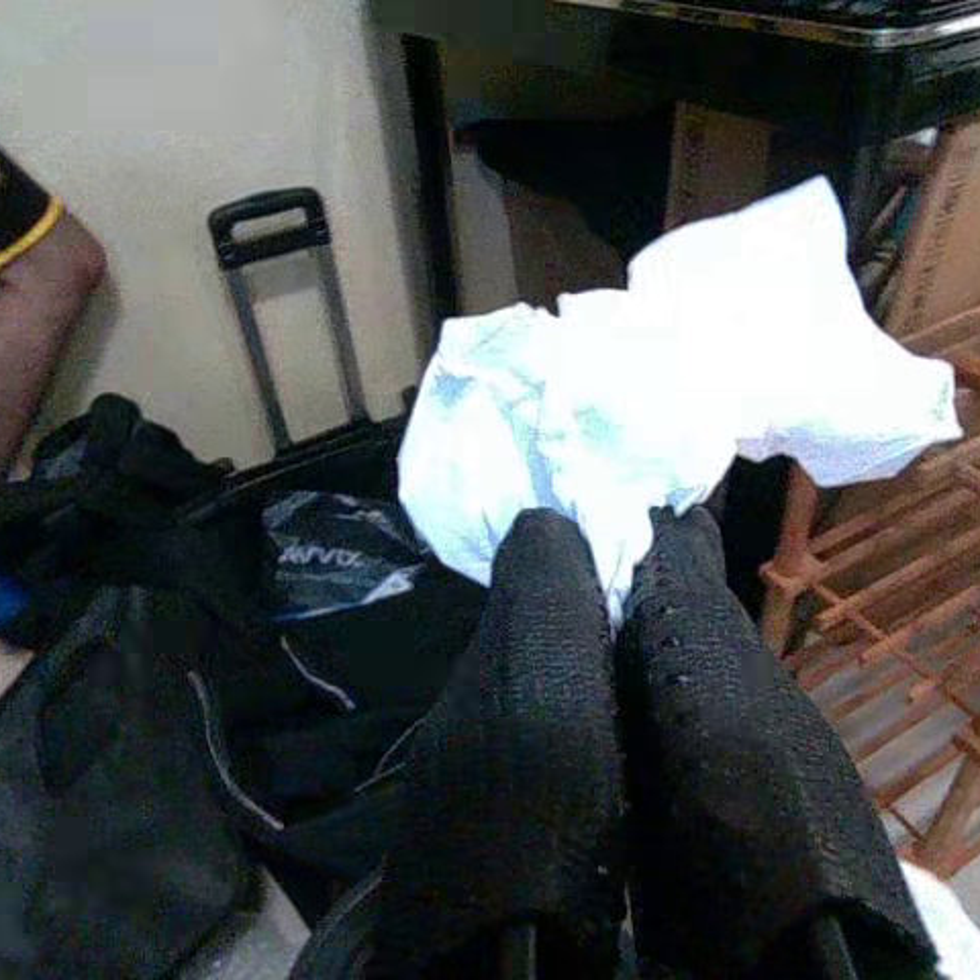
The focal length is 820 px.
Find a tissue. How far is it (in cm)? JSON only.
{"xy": [668, 399], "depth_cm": 10.3}
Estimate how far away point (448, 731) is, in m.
0.063
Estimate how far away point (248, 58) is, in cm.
93.6
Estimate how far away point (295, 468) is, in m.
0.935
